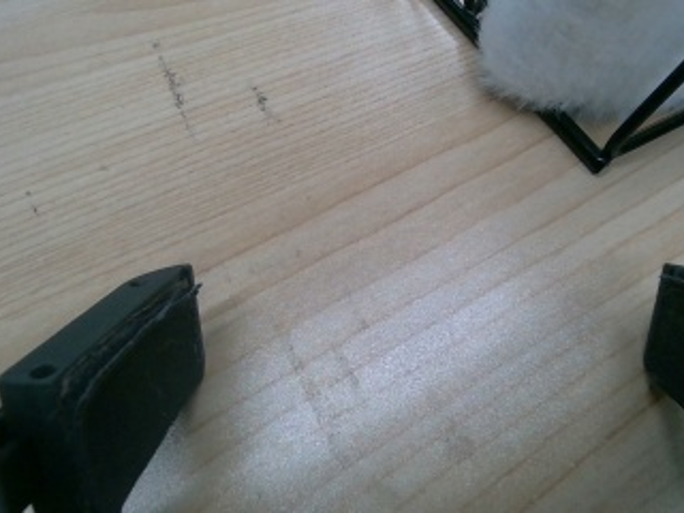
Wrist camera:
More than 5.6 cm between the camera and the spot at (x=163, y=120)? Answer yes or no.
Yes.
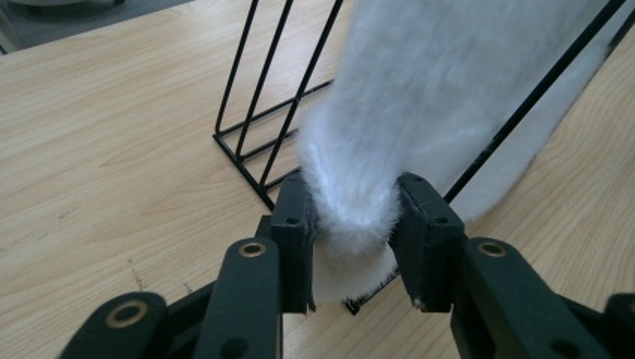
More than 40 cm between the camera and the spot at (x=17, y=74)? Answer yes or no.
No.
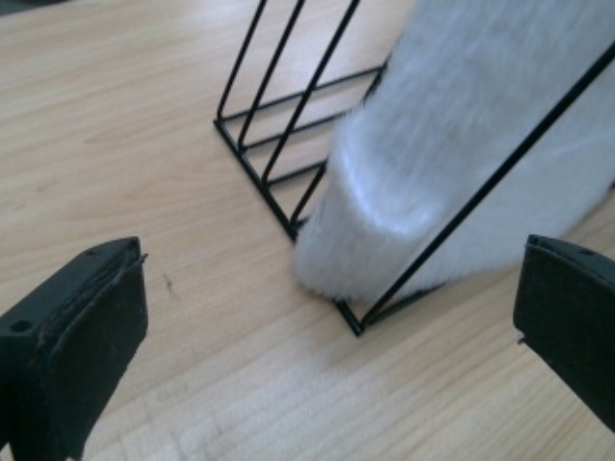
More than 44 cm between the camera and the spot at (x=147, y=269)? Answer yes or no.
No.
